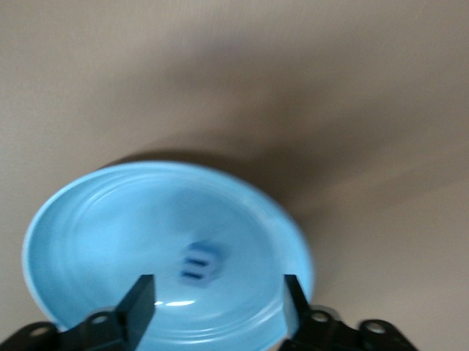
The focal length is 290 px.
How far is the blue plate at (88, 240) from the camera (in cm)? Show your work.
True size ≈ 18.6 cm
Opposite edges: (23, 256), (310, 256)
Apparent size = 310 − 23 = 287 px
Depth = focal length × true size ÷ apparent size = 290 × 18.6 ÷ 287 = 18.8 cm
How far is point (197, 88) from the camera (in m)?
0.161
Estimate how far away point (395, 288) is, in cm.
23.2
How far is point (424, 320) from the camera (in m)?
0.249
